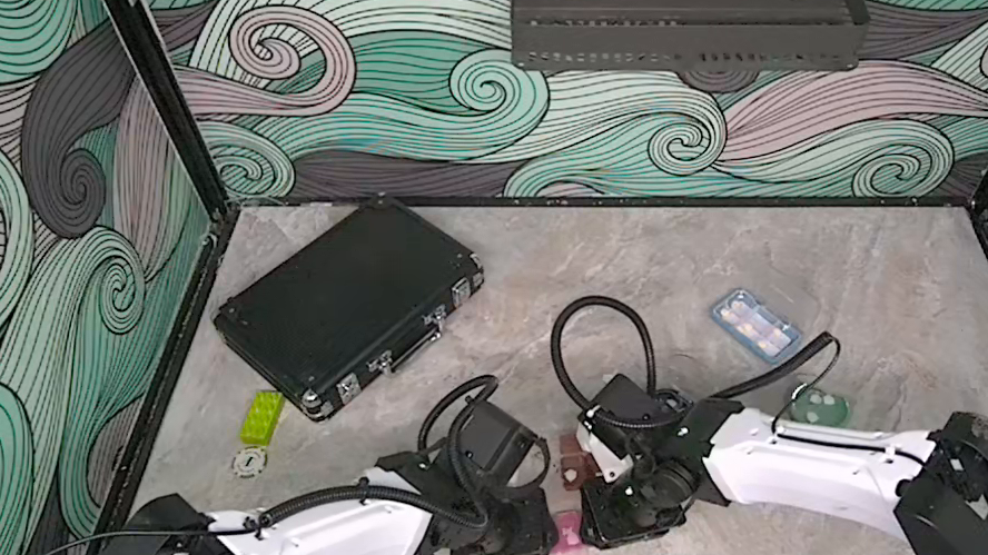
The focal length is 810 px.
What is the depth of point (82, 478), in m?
0.945
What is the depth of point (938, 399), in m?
1.020
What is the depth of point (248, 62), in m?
1.100
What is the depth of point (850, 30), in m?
0.944
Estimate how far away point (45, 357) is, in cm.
88.0
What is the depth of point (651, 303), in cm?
111.8
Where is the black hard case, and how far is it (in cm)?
(326, 321), 104.8 cm
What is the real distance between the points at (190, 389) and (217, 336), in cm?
7.4
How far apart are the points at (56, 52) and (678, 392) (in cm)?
81.4
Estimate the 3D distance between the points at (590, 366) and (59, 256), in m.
0.630
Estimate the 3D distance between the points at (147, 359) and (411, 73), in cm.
52.5
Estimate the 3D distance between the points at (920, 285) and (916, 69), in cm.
29.9
